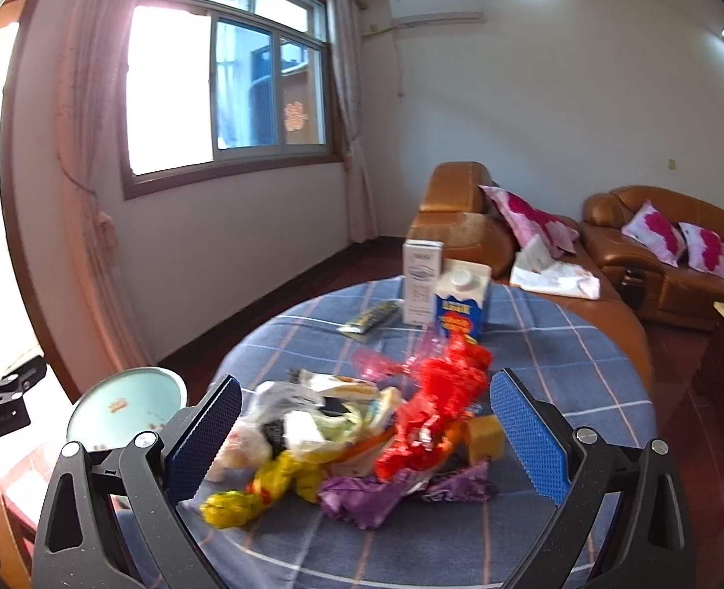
**What's the camera depth reading for the point at [567, 140]? No need to be exact. Use a full sentence.**
In camera coordinates, the point at [567, 140] has a depth of 184 cm.

**Does the gap between the lens and the point at [235, 249] exceed 300 cm? (Y/N)**
N.

**How much more distant than the point at [167, 437] is the point at [607, 143]? No need to be exact. Use a full sentence.**
Measured from the camera, the point at [607, 143] sits behind the point at [167, 437] by 160 cm.

**Which is the closer of the two, the point at [160, 196] or the point at [429, 403]? Use a full sentence.**
The nearer to the camera, of the point at [160, 196] and the point at [429, 403], is the point at [429, 403].

